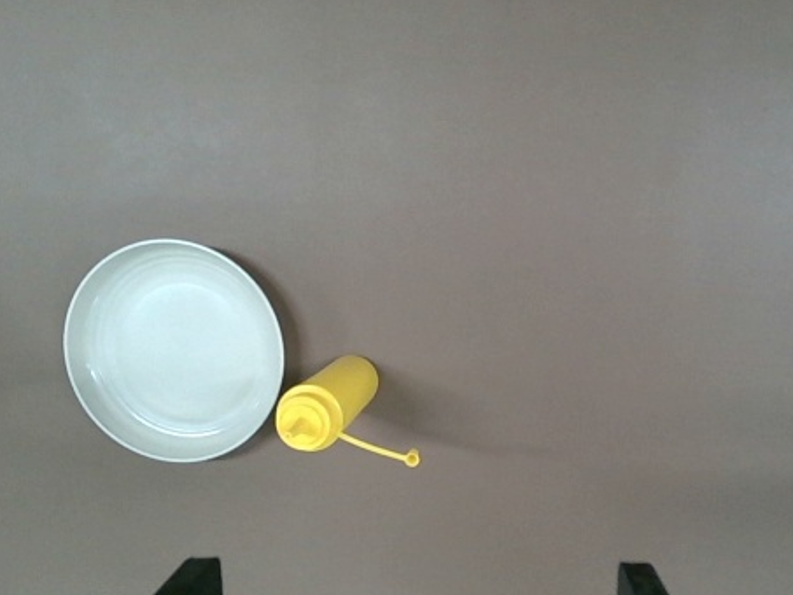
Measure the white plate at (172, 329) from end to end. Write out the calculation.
Real span ≈ 19.6 cm
Edge pixels: (174, 240), (174, 461)
Span in pixels = 461 − 240 = 221 px
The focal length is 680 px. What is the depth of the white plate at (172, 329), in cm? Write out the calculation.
Distance from the camera = focal length × real span / span in pixels = 680 × 19.6 / 221 = 60.3 cm
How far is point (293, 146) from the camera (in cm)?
58.2
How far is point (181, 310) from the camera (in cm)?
60.3
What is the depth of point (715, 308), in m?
0.580
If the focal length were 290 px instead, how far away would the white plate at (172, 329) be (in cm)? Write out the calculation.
Distance from the camera = focal length × real span / span in pixels = 290 × 19.6 / 221 = 25.7 cm
